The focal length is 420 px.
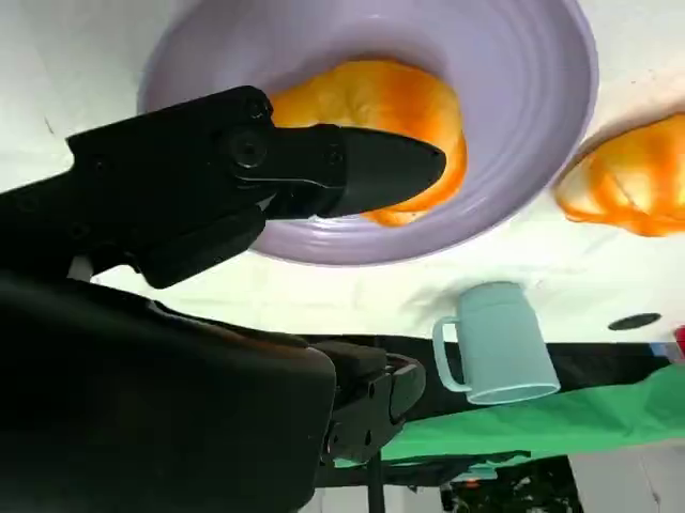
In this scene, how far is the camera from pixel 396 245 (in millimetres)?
275

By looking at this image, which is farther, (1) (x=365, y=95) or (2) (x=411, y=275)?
(2) (x=411, y=275)

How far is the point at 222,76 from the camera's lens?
0.18 meters

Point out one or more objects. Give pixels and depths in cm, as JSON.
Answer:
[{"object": "plate", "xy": [514, 160], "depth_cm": 22.3}]

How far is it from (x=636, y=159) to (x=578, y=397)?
712 millimetres

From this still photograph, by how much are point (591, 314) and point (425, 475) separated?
0.89 metres

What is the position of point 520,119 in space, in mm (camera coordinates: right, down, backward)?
(87, -69, -204)

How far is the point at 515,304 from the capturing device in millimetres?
378

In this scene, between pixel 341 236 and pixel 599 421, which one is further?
pixel 599 421

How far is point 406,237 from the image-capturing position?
27.3cm

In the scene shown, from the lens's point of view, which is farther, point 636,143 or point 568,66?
point 636,143

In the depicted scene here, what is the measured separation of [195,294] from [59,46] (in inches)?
9.36

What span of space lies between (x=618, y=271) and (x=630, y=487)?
2.23 meters

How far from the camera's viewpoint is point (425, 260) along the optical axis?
341mm

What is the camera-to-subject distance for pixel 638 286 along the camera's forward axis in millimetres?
413

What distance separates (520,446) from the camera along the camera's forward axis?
81.8 cm

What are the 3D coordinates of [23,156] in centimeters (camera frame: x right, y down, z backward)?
(-16.6, -5.4, -21.5)

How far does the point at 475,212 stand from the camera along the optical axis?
25.0 cm
